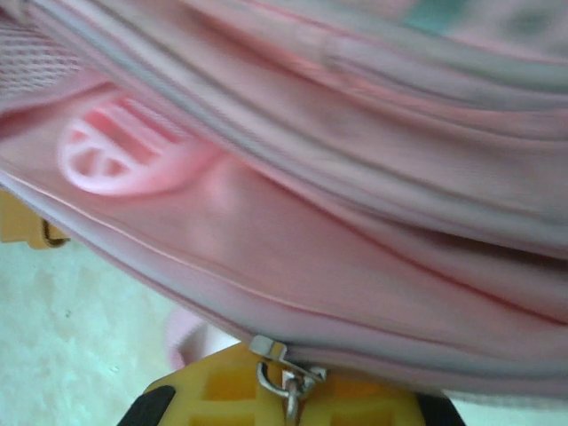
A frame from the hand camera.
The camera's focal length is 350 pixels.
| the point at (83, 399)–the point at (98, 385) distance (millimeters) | 17 |
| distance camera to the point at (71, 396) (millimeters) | 234 |
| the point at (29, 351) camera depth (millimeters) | 257 |
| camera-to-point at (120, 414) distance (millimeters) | 216 |
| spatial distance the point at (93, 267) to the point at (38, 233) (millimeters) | 54 |
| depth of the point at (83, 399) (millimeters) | 230 |
